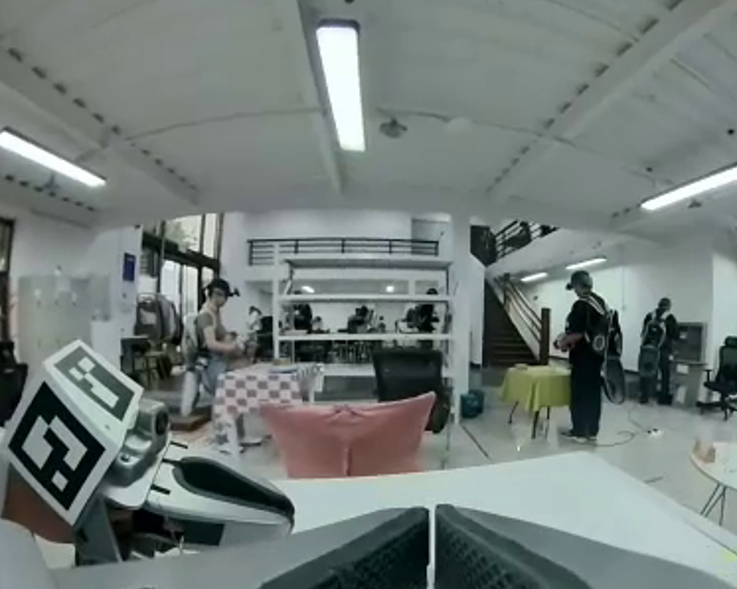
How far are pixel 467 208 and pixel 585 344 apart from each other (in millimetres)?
2362

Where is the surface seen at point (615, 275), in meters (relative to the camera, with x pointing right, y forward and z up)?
(4.701, 4.637, 0.587)

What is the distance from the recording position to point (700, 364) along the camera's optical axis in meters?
2.656

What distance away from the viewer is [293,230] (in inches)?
243.27

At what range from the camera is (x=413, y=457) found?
112.1 centimetres

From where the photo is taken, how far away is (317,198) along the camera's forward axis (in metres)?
4.065

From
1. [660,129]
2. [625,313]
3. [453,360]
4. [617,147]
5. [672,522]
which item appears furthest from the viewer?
[625,313]

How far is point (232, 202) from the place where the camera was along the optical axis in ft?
13.518

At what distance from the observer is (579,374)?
2341 millimetres

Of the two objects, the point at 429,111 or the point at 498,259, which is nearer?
the point at 429,111

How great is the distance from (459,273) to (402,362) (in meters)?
2.071

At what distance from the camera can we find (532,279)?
5226 mm

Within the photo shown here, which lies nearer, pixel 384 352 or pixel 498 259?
pixel 384 352

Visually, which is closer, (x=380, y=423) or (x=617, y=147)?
(x=380, y=423)

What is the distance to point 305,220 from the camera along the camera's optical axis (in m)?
6.195

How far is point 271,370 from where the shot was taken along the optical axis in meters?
2.430

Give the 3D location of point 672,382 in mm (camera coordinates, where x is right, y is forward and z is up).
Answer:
(4733, 3042, -1164)

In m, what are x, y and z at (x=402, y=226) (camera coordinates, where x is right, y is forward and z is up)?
(0.644, 6.045, 1.377)

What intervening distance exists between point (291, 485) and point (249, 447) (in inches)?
102.89

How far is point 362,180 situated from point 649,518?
4.127 metres

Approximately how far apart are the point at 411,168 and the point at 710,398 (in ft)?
17.905

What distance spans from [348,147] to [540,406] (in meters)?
2.961

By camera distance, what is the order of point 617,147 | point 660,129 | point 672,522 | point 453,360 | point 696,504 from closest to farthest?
point 672,522, point 696,504, point 660,129, point 617,147, point 453,360
